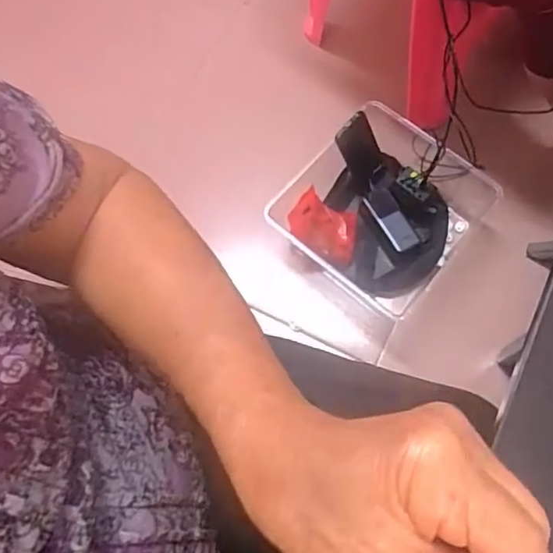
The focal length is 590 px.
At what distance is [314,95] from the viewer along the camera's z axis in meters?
1.320

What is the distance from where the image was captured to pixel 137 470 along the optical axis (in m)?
0.355

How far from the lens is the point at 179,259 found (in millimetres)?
314

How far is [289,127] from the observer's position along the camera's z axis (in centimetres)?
137.9

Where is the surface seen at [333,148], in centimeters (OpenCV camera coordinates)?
(11.2, -23.5, 102.7)

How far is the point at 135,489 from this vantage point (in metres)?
0.347

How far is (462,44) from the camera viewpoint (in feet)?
3.102

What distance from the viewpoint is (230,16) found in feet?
4.415

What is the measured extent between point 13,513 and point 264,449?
11.3cm

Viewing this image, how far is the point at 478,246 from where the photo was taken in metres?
1.092

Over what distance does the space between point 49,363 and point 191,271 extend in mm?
74

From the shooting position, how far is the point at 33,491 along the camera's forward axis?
0.927 feet

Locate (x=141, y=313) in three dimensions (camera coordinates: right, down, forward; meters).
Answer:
(-0.060, 0.015, 0.303)

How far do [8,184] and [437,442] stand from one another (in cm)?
21.5

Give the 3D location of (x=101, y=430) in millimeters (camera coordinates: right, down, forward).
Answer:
(-87, 78, 347)
